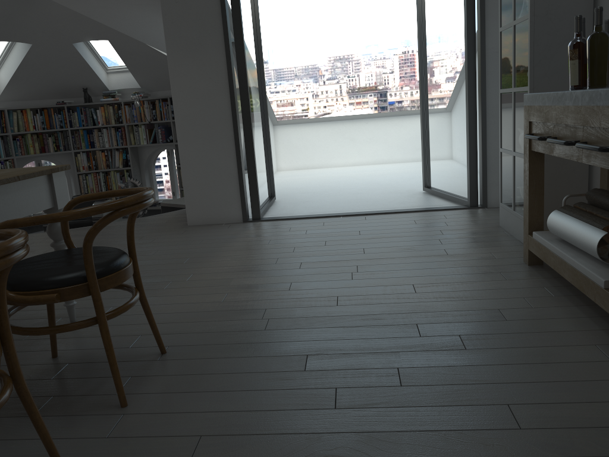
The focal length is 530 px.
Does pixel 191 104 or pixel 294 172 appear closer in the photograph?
pixel 191 104

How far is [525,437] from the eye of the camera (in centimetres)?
152

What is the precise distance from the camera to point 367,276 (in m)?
3.04

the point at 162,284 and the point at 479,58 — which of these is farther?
the point at 479,58

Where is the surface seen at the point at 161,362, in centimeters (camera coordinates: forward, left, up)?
(218, 59, -62)

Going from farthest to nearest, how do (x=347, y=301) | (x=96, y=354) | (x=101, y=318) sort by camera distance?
1. (x=347, y=301)
2. (x=96, y=354)
3. (x=101, y=318)

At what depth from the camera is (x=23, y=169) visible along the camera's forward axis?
99.5 inches

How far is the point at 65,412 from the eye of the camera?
1853 millimetres

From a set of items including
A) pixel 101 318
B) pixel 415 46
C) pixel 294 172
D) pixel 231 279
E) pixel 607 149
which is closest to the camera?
pixel 101 318

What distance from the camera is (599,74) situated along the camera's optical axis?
91.6 inches

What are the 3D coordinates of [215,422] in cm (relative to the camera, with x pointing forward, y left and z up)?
(172, 29, -68)

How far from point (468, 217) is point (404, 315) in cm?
212

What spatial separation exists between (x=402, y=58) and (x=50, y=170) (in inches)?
754

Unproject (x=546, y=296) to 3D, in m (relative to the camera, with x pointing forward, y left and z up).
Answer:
(2.55, -1.17, -0.40)

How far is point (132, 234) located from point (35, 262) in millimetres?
364

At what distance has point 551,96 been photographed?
2.52 meters

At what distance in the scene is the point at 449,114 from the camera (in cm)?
2166

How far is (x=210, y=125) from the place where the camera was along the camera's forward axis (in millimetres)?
4695

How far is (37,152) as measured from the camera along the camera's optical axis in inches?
347

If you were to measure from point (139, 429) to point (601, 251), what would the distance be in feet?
6.47

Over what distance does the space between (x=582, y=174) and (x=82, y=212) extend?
288cm

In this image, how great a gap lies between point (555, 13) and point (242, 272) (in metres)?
2.42
